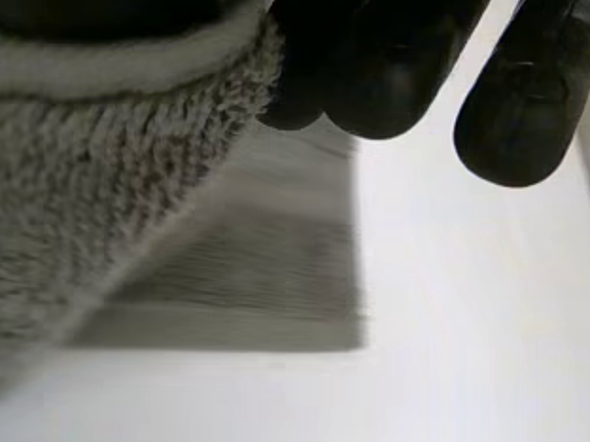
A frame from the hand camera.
Tell me the distance between the camera and the point at column 577, row 206. Measure in centimeters.
About 64.2 cm
What distance separates the point at column 479, row 263 from the camera, in centimeters?
About 54.1 cm
So how far away from us is the point at column 496, row 227 in this picture, in centimeters?
About 56.5 cm
Compute the depth of the point at column 524, row 395 in camera coordinates. Measure in centimeters.
About 53.5 cm
For this image, determine the depth of the point at column 560, row 316. Measure in centimeters.
About 59.1 cm
Could you work out the distance between the point at column 496, row 227 and the point at column 492, row 340, in centimeters?
About 8.8 cm
How far does the camera sit from the point at column 492, row 340, in centimeters?
About 52.9 cm
Give me the depth of the point at column 469, row 254. Measure in centimeters.
About 53.8 cm
